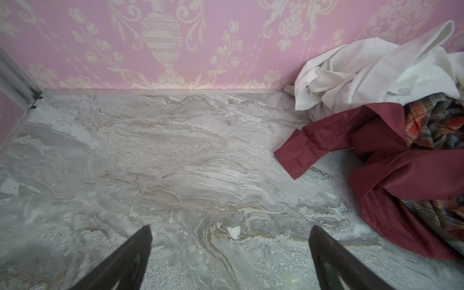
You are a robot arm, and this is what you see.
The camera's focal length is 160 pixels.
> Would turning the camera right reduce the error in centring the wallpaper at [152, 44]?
No
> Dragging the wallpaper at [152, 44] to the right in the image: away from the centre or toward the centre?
Toward the centre
